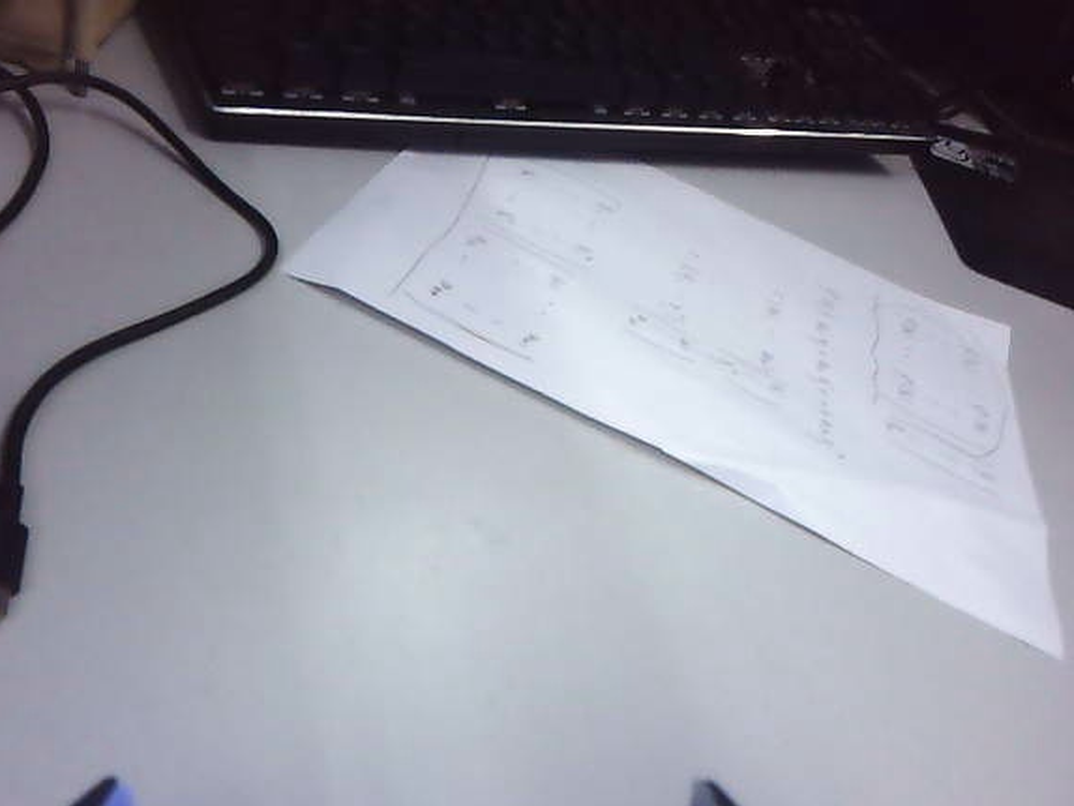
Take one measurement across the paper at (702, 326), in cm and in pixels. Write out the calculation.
Physical span ≈ 29.5 cm
Edges: (386, 168), (1034, 493)
Span in the image = √((1034 - 386)² + (493 - 168)²) = 725 px
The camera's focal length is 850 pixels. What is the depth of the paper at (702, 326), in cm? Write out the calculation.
Depth = focal length · physical span / span in the image = 850 · 29.5 / 725 = 34.6 cm
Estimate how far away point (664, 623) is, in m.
0.24
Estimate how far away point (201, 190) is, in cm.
30.5
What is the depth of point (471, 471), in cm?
25.6
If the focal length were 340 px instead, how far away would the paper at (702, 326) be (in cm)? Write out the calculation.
Depth = focal length · physical span / span in the image = 340 · 29.5 / 725 = 13.8 cm
